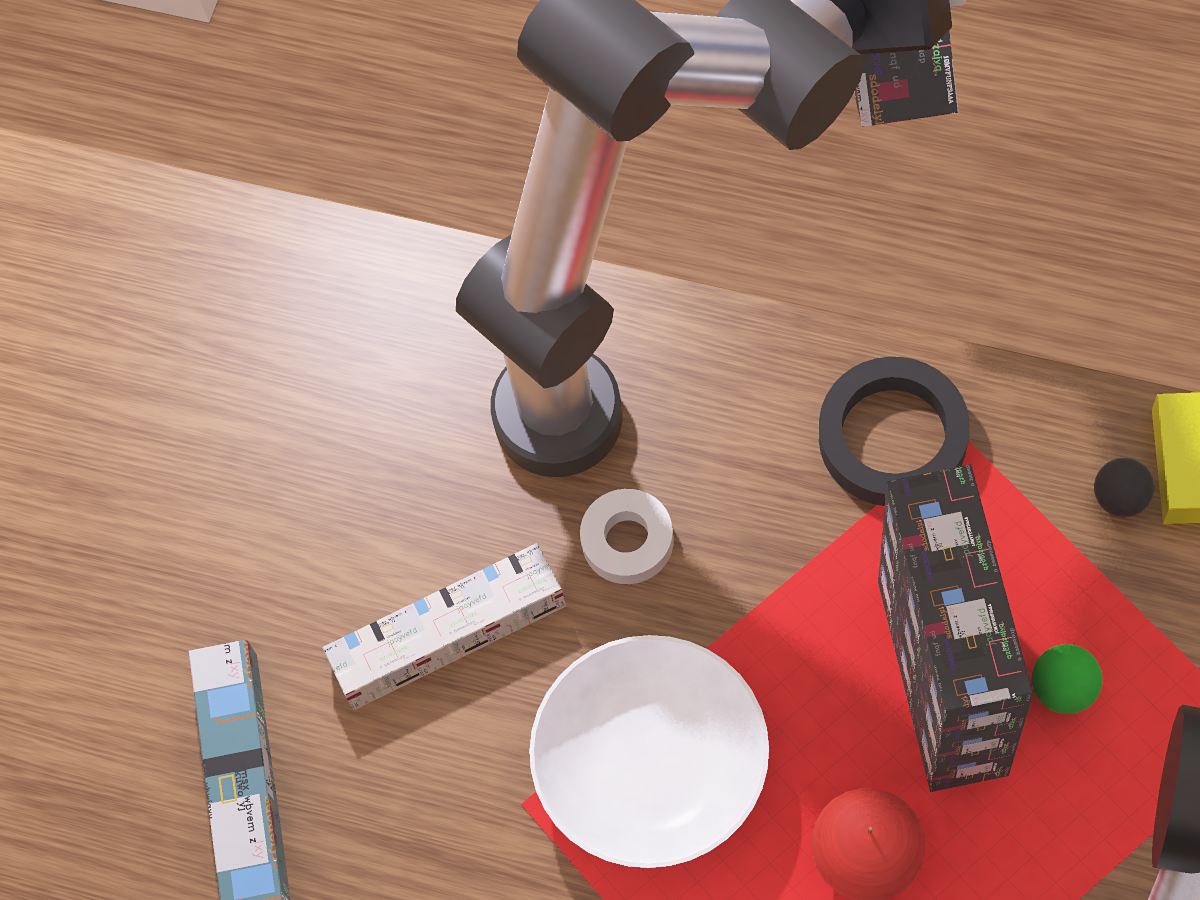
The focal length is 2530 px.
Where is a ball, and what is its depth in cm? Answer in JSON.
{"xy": [1124, 487], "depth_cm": 179.1}
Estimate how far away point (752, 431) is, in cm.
187.2
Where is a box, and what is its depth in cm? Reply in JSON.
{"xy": [952, 628], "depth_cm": 159.5}
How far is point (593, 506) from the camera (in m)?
1.838
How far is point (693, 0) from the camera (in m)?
2.801
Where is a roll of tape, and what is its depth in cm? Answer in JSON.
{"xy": [886, 380], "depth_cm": 185.8}
